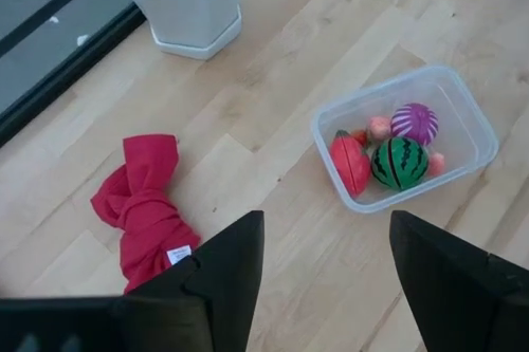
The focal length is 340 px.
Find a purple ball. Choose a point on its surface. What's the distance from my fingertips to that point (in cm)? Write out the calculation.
Where the fingertips would meet: at (330, 229), depth ≈ 11.0 cm
Purple ball: at (414, 123), depth ≈ 39.8 cm
Ahead = object depth - fingertip depth = 39.8 - 11.0 = 28.8 cm
Right of the fingertips ≈ 12.4 cm
Down from the fingertips ≈ -7.3 cm
Total distance = sqrt(ahead^2 + right^2 + down^2) = sqrt(28.8^2 + 12.4^2 + (-7.3)^2) = 32.2 cm
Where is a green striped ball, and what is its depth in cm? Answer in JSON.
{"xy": [399, 163], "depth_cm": 36.5}
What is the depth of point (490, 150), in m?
0.341
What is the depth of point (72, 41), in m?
1.498
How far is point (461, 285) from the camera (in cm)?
6.8
